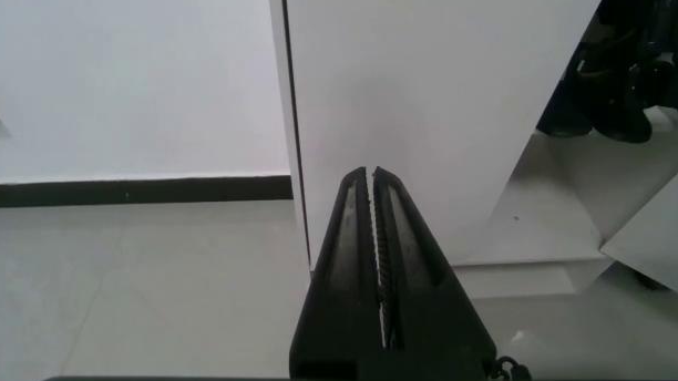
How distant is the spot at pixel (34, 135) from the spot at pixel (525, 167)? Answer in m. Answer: 0.754 m
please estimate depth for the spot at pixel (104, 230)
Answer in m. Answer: 0.611 m
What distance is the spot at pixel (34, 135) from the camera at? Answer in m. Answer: 0.543 m
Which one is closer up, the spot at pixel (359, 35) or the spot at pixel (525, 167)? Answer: the spot at pixel (359, 35)
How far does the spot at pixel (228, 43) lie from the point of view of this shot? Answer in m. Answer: 0.461 m
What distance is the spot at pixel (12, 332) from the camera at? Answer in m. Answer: 0.515 m
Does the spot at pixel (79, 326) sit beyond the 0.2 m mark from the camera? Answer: yes
